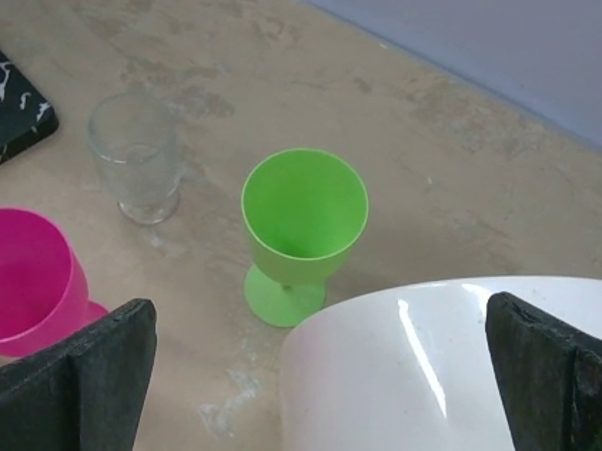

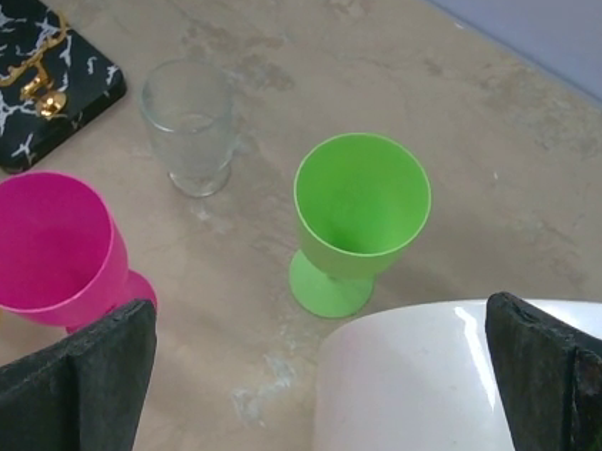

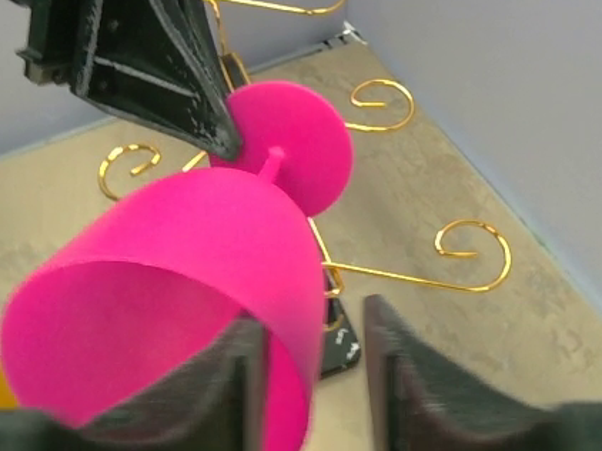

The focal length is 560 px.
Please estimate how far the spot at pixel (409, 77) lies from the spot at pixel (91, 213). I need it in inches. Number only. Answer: 20.0
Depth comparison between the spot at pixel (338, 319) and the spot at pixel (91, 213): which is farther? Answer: spot at pixel (91, 213)
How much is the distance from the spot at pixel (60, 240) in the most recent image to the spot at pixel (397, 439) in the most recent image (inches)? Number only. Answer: 27.7
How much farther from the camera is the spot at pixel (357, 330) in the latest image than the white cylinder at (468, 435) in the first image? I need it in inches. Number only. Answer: 16.5
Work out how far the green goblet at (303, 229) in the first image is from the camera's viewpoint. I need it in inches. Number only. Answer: 17.6
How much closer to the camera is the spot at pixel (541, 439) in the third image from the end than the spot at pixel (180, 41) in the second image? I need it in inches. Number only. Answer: 18.4
